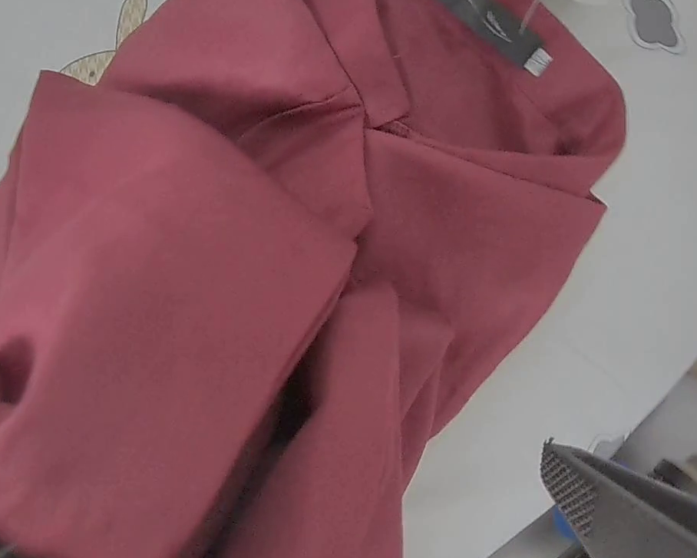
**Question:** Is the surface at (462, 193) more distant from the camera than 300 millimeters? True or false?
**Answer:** false

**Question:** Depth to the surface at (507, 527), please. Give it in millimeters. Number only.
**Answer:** 216

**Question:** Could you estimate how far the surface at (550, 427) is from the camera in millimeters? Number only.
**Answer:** 202

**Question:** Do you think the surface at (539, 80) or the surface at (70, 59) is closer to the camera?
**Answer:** surface at (539, 80)

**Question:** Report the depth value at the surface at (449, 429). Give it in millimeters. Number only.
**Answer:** 201

